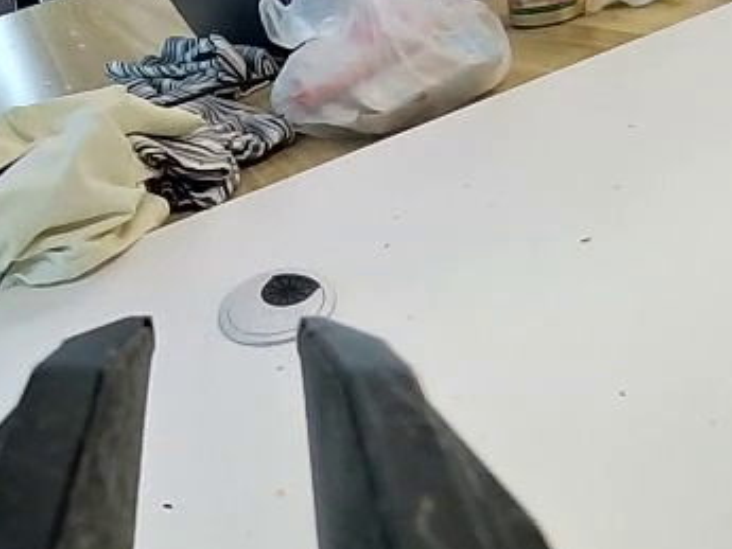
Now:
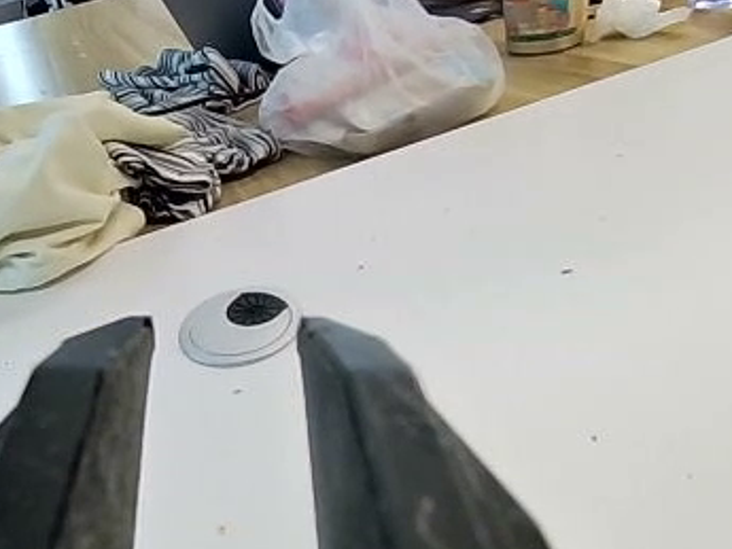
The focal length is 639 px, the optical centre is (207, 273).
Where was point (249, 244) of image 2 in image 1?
[275, 228]
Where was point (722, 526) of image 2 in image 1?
out of view
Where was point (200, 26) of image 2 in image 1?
[201, 12]
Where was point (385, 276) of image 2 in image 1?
[410, 253]
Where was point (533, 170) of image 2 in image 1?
[546, 143]
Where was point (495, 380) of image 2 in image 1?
[525, 346]
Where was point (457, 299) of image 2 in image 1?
[482, 272]
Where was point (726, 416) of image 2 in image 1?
out of view
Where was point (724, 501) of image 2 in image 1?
out of view
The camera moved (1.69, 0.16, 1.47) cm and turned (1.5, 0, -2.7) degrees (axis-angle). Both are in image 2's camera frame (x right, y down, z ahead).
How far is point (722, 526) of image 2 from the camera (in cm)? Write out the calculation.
In image 1: out of view, so can't triangulate
Depth by eye ≈ 17.6 cm
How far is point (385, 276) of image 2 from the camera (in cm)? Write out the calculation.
In image 1: (410, 253)
Lens distortion: small
Corrected for the turn = (410, 253) rotated by (-1.5, 0, 2.7) degrees = (410, 279)
Parallax in x = 410 - 385 = 25 px
Pixels from centre = 410 - 207 = 203 px
Depth = (focal length * move right - pixels from centre * move ahead) / parallax = (639 * 1.69 - 203 * 1.47) / 25 = (1079.91 - 298.41) / 25 = 781.5 / 25 = 31.3 cm
